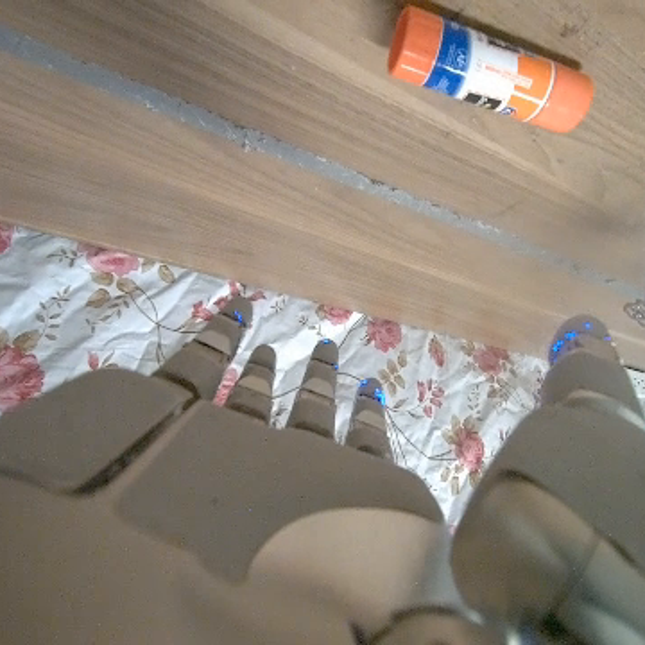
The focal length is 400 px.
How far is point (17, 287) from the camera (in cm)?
41.2
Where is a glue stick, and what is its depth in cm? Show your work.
Location: (493, 67)
Edges: (394, 38), (591, 107)
Apparent size = sqrt((591 - 394)^2 + (107 - 38)^2) = 209 px
Real size ≈ 10.7 cm
Distance from the camera = focal length * real size / apparent size = 400 * 10.7 / 209 = 20.5 cm
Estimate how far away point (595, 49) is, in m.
0.200
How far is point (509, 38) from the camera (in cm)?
19.8
